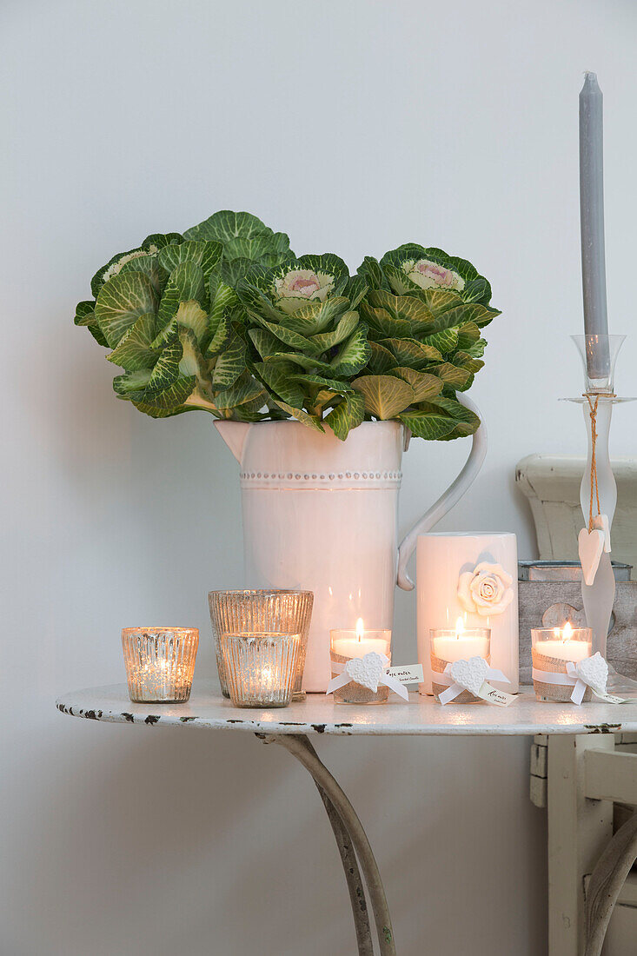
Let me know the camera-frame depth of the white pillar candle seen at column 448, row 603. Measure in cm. 123.2 centimeters
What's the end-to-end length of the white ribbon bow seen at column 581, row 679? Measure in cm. 7.4 centimeters
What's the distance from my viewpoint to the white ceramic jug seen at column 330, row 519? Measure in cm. 124.2 centimeters
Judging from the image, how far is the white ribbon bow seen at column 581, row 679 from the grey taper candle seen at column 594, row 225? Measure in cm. 36.4 centimeters
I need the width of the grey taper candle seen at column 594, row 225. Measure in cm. 1.9 centimeters
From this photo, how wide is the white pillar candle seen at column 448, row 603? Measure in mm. 84 millimeters
